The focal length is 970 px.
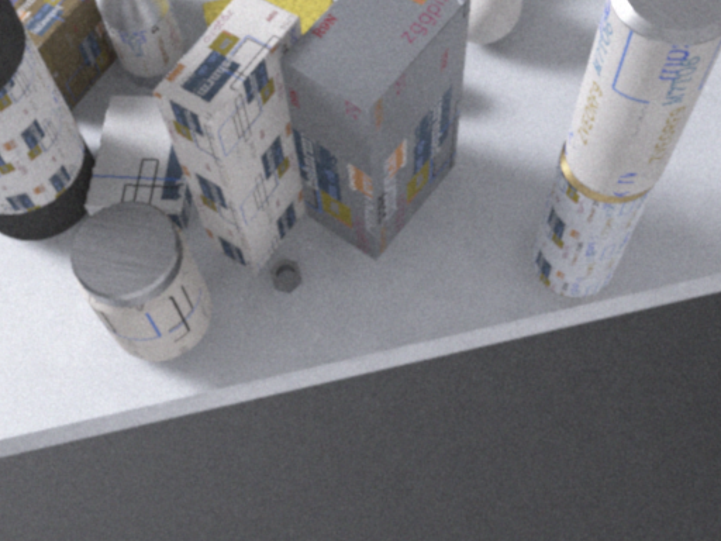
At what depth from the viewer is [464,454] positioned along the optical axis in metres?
1.452

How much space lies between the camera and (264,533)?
55.60 inches

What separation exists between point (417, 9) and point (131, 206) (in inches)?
7.85

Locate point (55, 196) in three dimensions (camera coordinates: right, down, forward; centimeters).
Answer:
(-20.3, -4.9, 63.7)

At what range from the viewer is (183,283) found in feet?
1.849

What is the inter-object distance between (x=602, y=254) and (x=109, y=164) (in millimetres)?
334

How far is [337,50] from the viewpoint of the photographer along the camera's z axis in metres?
0.512

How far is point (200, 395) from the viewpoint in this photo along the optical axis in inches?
24.37

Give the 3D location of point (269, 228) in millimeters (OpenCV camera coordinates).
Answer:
(-60, -27, 631)

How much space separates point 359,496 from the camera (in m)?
1.430

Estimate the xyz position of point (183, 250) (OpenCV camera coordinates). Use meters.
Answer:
(-0.105, -0.012, 0.568)

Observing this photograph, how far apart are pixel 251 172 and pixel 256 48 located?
82 mm

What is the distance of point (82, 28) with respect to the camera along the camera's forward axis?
2.230 ft

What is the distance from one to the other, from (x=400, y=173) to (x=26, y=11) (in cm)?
29.4

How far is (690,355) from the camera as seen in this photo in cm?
150.6

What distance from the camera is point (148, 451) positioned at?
1.469 metres
